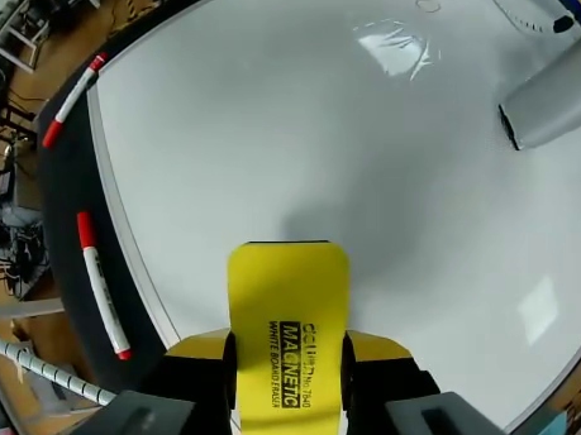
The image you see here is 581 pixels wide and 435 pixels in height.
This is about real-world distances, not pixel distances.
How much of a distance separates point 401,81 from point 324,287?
0.19 metres

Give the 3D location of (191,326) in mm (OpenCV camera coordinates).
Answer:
(-75, 83, 181)

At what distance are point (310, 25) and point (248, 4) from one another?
8.3 cm

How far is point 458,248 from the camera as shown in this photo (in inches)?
6.54

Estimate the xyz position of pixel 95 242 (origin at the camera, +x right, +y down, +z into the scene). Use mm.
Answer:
(-186, 23, 205)

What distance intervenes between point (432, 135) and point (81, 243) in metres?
0.32

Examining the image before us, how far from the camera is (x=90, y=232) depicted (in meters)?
0.20

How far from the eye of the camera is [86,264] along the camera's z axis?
194 mm

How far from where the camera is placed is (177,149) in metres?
0.20

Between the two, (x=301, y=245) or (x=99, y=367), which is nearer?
(x=301, y=245)

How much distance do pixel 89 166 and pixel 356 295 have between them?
0.922 ft

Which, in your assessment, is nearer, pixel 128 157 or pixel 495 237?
pixel 495 237

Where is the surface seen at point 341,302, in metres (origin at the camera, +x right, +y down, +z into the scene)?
(0.019, 0.032, 0.094)

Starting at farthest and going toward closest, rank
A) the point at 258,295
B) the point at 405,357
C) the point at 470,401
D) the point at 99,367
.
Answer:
the point at 99,367
the point at 470,401
the point at 258,295
the point at 405,357

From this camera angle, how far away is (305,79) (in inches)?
7.77

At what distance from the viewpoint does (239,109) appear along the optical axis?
200 mm

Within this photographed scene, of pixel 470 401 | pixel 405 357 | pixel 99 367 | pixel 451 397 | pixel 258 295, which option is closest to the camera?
pixel 451 397

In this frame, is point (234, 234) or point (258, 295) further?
point (234, 234)

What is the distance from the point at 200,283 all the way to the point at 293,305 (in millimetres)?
114

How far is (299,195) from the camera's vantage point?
18.5 cm

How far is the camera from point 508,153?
0.17 metres

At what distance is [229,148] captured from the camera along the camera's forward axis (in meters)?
0.20

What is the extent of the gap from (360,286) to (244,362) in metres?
0.10
